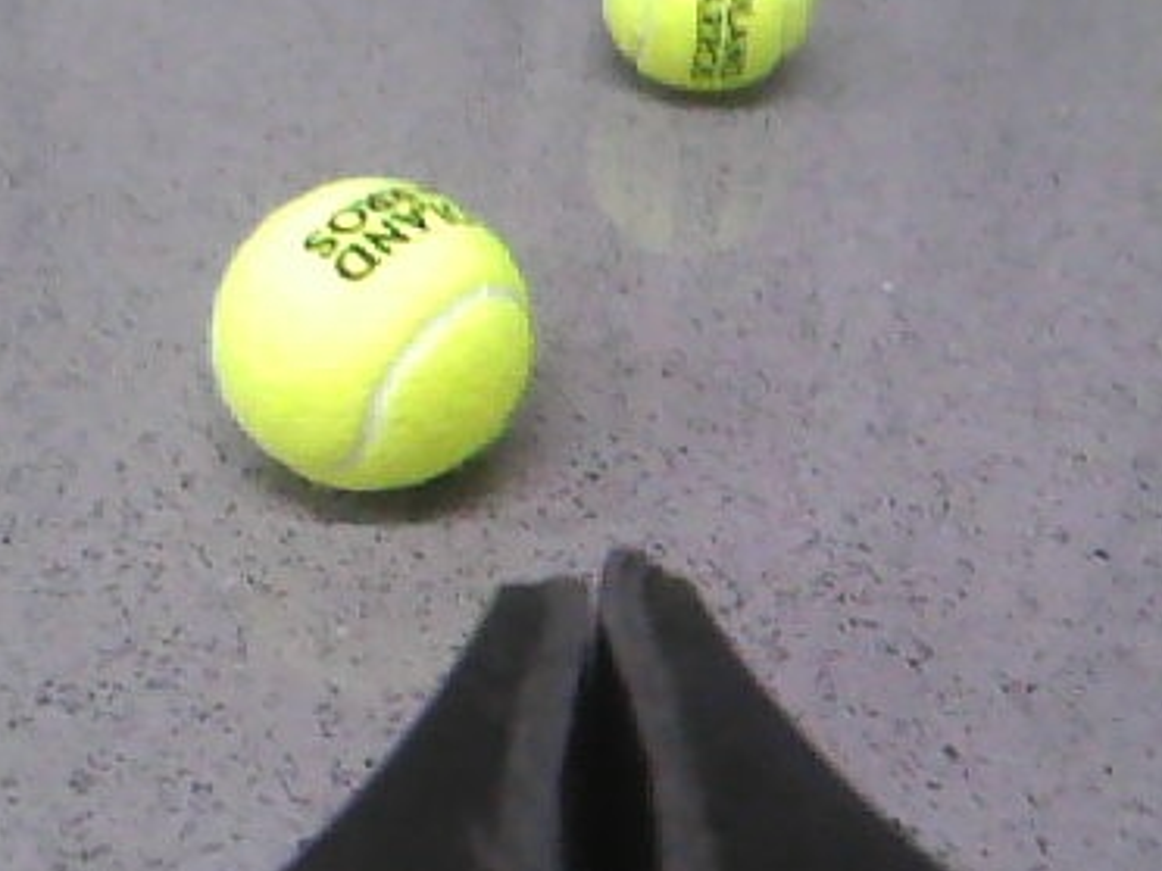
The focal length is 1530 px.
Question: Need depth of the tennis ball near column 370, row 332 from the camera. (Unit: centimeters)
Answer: Roughly 30.5 cm.

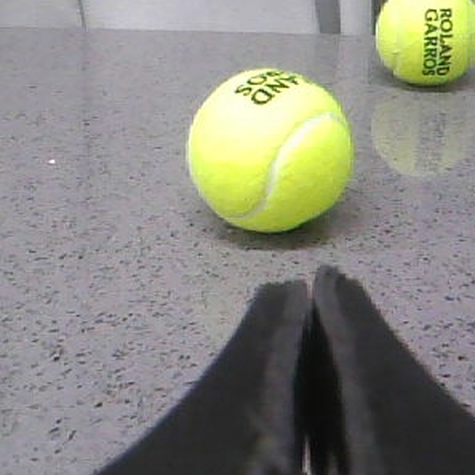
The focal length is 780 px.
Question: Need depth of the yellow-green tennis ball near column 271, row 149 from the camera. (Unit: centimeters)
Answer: Roughly 29.9 cm.

